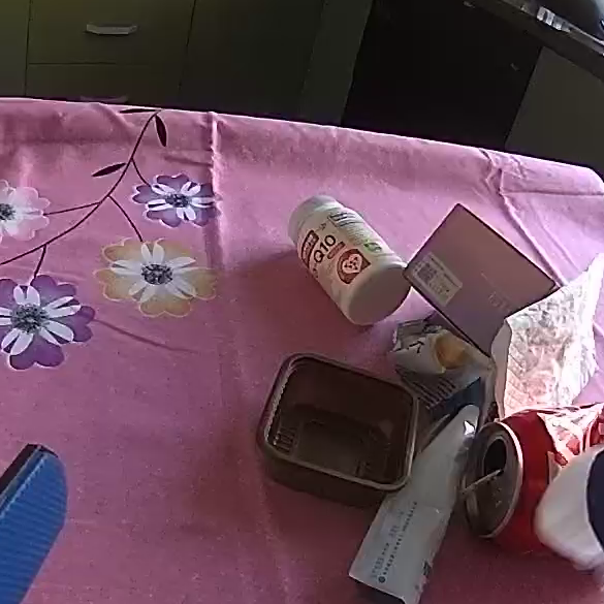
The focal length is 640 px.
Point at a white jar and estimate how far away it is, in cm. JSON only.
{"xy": [344, 255], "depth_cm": 36.6}
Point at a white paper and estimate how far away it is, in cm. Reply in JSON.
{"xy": [545, 343], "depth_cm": 31.0}
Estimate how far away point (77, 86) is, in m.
1.633
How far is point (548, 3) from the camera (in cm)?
118.2
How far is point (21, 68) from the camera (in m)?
1.527
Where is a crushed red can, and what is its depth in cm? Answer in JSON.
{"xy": [516, 455], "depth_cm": 25.0}
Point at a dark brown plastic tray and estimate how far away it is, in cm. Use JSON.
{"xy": [339, 427], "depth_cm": 31.2}
